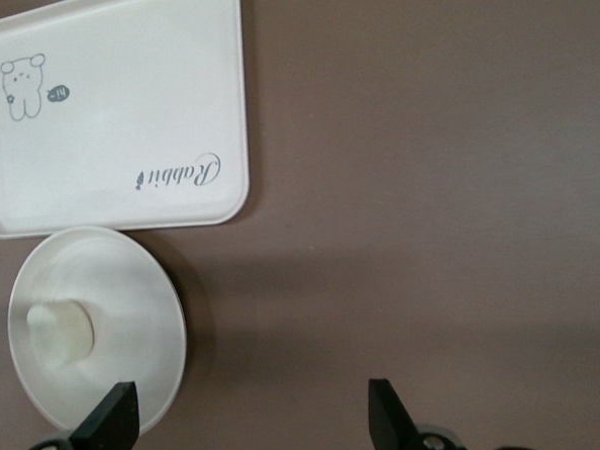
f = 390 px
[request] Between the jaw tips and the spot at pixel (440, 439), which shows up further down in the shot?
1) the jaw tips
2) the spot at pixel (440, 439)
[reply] 2)
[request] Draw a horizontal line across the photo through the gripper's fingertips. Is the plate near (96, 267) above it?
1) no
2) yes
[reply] 2)
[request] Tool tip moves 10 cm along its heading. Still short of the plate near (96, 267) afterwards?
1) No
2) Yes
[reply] 2)
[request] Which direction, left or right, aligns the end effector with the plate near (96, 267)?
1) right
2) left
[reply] 2)
